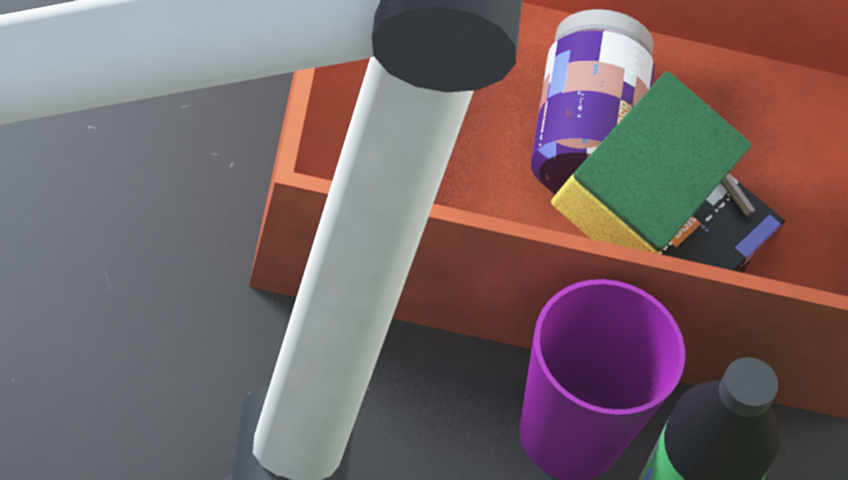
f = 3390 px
<question>Between the cup at <601, 368> and the jar at <588, 89>, what's the distance (m)? Number only.</question>
<answer>0.2</answer>
<question>Next, the distance between the bottle at <721, 428> and the sponge at <652, 169>. In m, please. Number only.</question>
<answer>0.2</answer>
<question>Now find how far the spot at pixel <773, 13> is from the spot at pixel <450, 439>. In m, please. Number only.</question>
<answer>0.4</answer>
<question>Tell me the distance from the viewpoint to the jar at <588, 89>. In m, please. Number only.</question>
<answer>2.1</answer>
<question>Quick one: depth of the cup at <601, 368> (m)? Number only.</question>
<answer>2.0</answer>
<question>So how far away from us is the sponge at <652, 169> in this picture (m)? Number only.</question>
<answer>2.0</answer>
